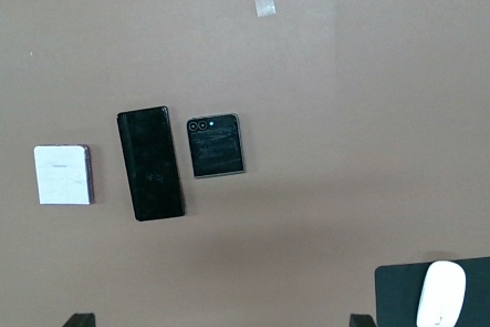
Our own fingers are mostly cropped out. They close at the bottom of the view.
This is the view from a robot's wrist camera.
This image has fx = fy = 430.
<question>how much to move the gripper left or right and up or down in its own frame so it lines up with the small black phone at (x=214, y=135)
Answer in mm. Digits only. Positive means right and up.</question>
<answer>[-41, 61]</answer>
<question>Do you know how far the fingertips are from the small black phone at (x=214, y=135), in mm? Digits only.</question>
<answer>447</answer>
